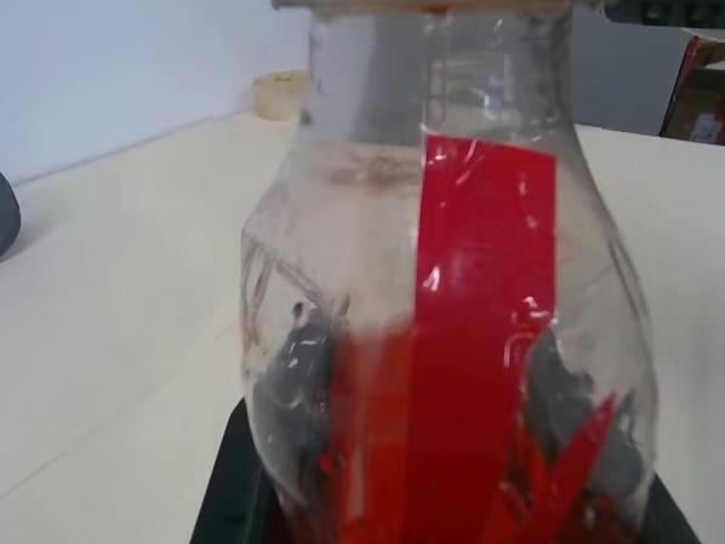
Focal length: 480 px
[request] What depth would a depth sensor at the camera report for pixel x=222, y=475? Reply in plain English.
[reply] Roughly 6.4 centimeters.
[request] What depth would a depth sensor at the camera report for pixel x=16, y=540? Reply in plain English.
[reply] Roughly 20.9 centimeters.
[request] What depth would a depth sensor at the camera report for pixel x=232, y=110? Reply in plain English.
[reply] Roughly 79.1 centimeters.
